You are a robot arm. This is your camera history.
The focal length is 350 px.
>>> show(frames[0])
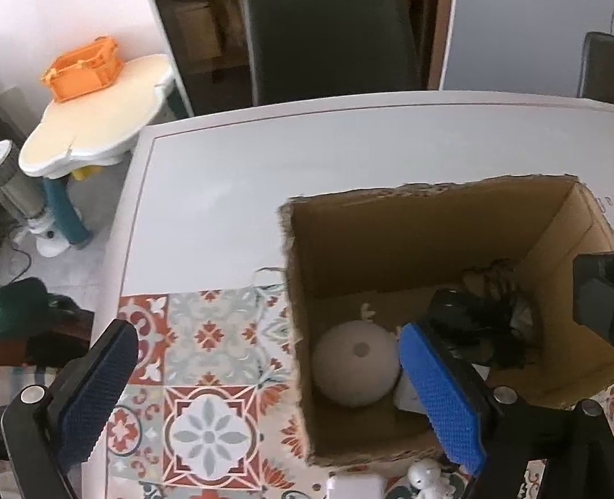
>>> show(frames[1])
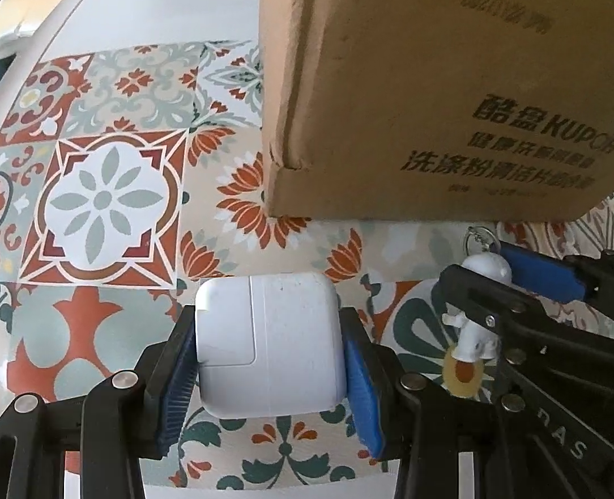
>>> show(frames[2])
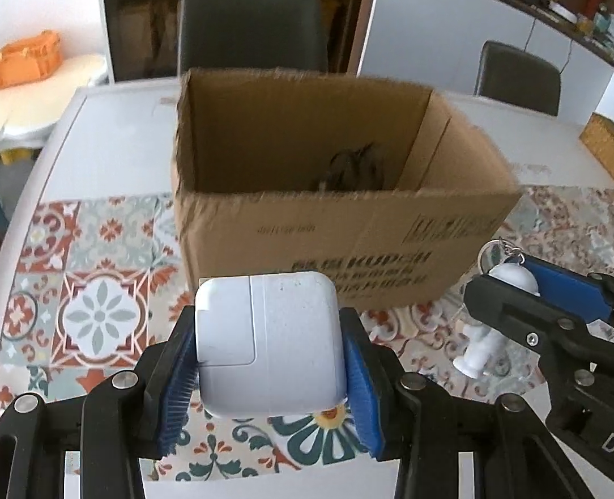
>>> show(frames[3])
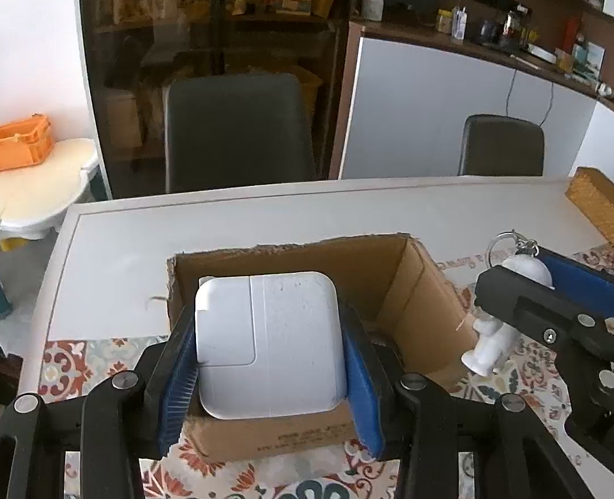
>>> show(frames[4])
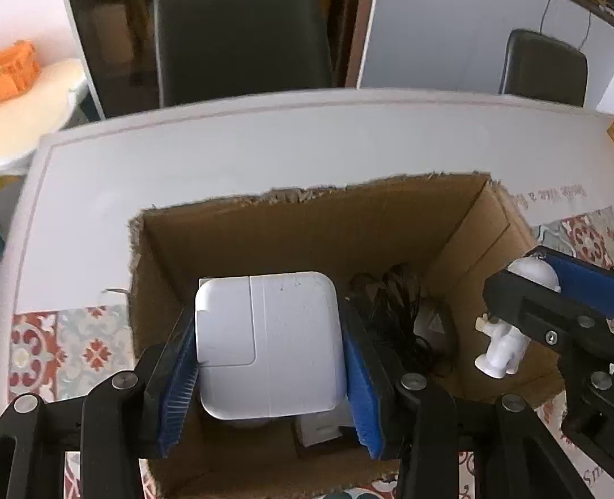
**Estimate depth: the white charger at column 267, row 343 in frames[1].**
3.8 inches

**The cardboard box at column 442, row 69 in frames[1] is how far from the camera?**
3.4 inches

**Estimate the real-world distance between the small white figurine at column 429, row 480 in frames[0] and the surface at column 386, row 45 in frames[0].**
31.7 inches

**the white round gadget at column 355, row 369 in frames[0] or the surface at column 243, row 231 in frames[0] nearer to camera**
The white round gadget at column 355, row 369 in frames[0]

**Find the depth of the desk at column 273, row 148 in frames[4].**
16.5 inches

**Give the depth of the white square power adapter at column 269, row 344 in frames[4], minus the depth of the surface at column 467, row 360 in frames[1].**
-2.2 inches

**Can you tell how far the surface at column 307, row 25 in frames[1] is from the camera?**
2.9 inches

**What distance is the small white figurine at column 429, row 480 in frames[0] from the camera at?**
8.6 inches

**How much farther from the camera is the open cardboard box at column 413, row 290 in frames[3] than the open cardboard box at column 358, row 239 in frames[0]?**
4.2 inches

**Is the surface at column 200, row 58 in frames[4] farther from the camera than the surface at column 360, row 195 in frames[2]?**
Yes

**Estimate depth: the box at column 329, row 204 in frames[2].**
7.0 inches

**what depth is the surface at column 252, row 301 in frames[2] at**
3.9 inches

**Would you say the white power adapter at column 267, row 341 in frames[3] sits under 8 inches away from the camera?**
Yes

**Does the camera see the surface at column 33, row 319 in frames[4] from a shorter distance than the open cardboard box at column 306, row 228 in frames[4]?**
No

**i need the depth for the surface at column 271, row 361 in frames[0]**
12.0 inches

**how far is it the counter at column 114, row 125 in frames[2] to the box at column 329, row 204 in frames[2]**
16.1 inches

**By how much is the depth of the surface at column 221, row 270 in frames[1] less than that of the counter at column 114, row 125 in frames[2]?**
10.4 inches

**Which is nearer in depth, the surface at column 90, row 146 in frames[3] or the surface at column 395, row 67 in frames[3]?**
The surface at column 395, row 67 in frames[3]

